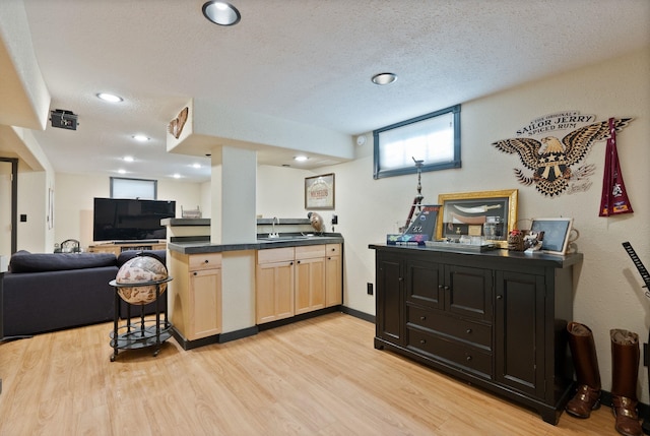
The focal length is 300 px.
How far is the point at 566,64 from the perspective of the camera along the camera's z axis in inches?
84.9

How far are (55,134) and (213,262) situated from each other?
2966 mm

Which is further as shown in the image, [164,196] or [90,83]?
[164,196]

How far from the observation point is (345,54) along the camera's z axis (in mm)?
2055

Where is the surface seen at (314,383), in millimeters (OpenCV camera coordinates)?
(-82, 1270, 2330)

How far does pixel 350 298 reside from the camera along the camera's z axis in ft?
13.2

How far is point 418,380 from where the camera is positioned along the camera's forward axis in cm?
238

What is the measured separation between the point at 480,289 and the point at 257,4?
229cm

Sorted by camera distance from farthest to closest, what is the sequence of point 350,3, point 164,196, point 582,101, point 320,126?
point 164,196, point 320,126, point 582,101, point 350,3

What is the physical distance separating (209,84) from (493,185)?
2583 mm

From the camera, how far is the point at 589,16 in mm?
1662

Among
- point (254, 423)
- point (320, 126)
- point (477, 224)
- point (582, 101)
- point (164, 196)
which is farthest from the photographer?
point (164, 196)

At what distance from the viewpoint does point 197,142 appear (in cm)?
311

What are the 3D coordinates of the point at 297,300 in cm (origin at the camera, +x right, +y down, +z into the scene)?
(-34, 100, 368)

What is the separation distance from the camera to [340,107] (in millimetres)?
3016

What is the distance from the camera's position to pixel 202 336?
9.83 feet

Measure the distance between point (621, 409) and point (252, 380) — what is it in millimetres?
2441

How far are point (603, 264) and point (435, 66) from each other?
1835mm

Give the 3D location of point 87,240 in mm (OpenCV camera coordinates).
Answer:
(-5589, 527, 7160)

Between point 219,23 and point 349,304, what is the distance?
3.36 m

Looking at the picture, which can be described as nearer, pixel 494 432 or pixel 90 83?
pixel 494 432

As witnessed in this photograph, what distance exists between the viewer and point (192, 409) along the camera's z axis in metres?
2.02

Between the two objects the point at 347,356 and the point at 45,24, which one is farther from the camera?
the point at 347,356
